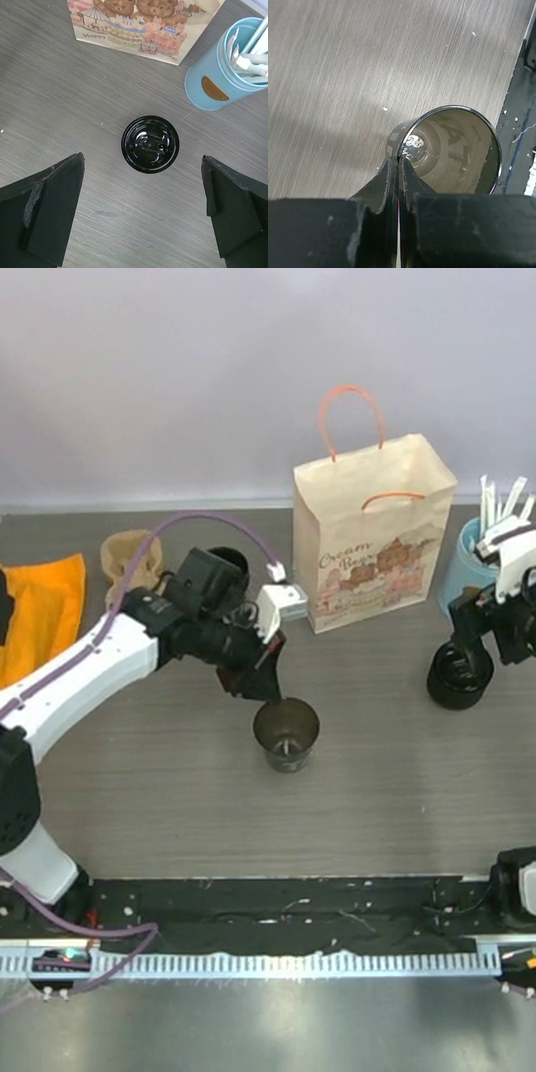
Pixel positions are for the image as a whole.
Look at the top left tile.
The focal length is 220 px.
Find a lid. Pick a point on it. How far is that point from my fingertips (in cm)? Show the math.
Where the fingertips would meet: pixel (141, 160), depth: about 14.9 cm
Lid: pixel (150, 144), depth: about 35.0 cm
Forward = object depth - fingertip depth = 35.0 - 14.9 = 20.1 cm
Right of the fingertips: about 1.0 cm
Down from the fingertips: about -0.1 cm
Total distance = sqrt(forward^2 + right^2 + down^2) = sqrt(20.1^2 + 1.0^2 + (-0.1)^2) = 20.1 cm
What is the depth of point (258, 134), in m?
0.474
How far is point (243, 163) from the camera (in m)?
0.459
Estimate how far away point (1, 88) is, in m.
0.388
